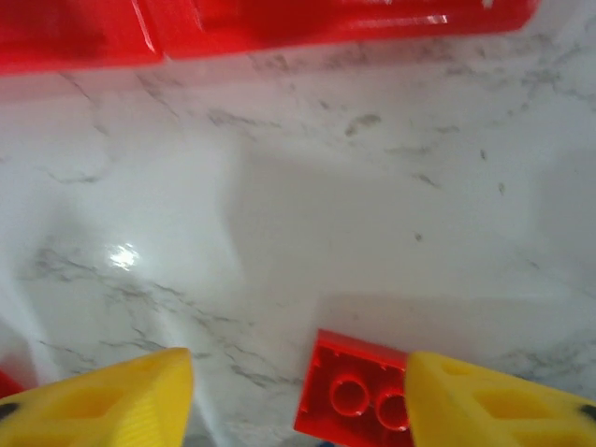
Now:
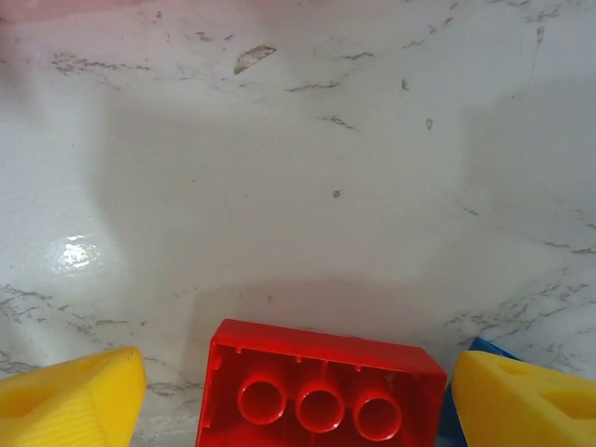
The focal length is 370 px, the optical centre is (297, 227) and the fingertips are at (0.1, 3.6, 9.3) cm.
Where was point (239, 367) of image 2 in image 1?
[333, 367]
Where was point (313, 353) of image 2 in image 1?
[395, 363]
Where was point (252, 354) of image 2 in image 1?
[344, 358]
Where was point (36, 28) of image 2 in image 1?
[201, 90]
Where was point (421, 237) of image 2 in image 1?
[486, 280]
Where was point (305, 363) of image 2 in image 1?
[388, 370]
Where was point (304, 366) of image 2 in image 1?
[386, 373]
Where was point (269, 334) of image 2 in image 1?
[356, 344]
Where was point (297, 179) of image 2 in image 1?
[387, 222]
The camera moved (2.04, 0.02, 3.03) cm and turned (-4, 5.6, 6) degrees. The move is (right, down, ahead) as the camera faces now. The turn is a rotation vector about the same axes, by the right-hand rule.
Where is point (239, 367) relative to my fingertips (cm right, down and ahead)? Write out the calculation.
In image 1: (333, 367)
Lens distortion: small
Without the rotation = (333, 367) rotated by (4, -5.6, -6) degrees = (309, 335)
Disparity in x = 309 - 239 = 70 px
Pixels from centre = 309 - 297 = 12 px
Depth = (focal length · move right - pixels from centre · move ahead) / disparity = (370 · 2.04 - 12 · 3.03) / 70 = (754.8 - 36.36) / 70 = 718.44 / 70 = 10.3 cm
Right of the camera = (x - centre x) · depth / focal length = (239 - 297) · 10.3 / 370 = -1.6 cm
Down from the camera = (y - centre y) · depth / focal length = (367 - 227) · 10.3 / 370 = 3.9 cm
From the fingertips = (right, down, depth) - fingertips = (-1.6, 3.9, 10.3) - (0.1, 3.6, 9.3) = (-1.7, 0.3, 1.0) cm
Is that point where the fingertips would close? maybe
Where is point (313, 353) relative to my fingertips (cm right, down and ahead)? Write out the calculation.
In image 1: (395, 363)
Lens distortion: small
Without the rotation = (395, 363) rotated by (4, -5.6, -6) degrees = (367, 323)
Disparity in x = 367 - 313 = 54 px
Pixels from centre = 367 - 297 = 70 px
Depth = (focal length · move right - pixels from centre · move ahead) / disparity = (370 · 2.04 - 70 · 3.03) / 54 = (754.8 - 212.1) / 54 = 542.7 / 54 = 10.1 cm
Right of the camera = (x - centre x) · depth / focal length = (313 - 297) · 10.1 / 370 = 0.4 cm
Down from the camera = (y - centre y) · depth / focal length = (353 - 227) · 10.1 / 370 = 3.4 cm
From the fingertips = (right, down, depth) - fingertips = (0.4, 3.4, 10.1) - (0.1, 3.6, 9.3) = (0.3, -0.2, 0.8) cm
Is that point where the fingertips would close? maybe
